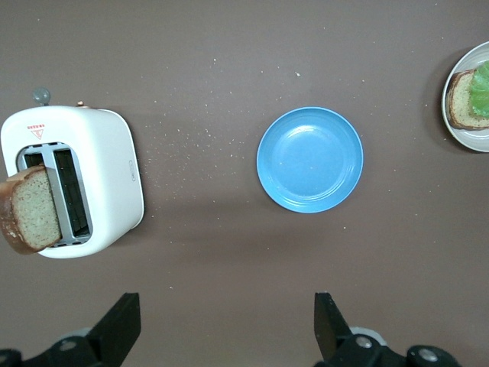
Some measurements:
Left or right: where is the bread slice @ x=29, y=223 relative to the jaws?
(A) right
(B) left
B

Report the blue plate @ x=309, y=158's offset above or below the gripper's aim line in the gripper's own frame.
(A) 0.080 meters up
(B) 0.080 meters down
A

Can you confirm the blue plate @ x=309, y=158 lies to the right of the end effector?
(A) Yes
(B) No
A

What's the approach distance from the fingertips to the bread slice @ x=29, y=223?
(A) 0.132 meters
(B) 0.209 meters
B

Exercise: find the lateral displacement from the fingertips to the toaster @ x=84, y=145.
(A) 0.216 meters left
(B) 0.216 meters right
A

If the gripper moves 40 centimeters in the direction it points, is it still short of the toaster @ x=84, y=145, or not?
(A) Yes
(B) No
B

